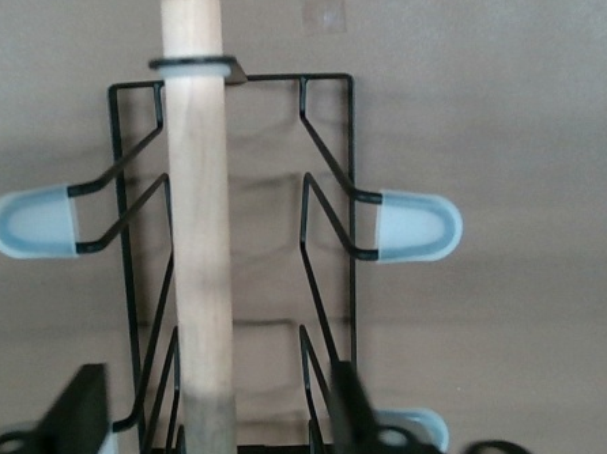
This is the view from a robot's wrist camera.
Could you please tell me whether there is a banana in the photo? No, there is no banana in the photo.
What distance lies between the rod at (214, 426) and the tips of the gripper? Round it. 3 centimetres
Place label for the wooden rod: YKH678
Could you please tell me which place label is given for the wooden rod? The place label for the wooden rod is YKH678.
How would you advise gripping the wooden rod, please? Grip across its sides, clear of the wires.
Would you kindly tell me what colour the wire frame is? The wire frame is black.
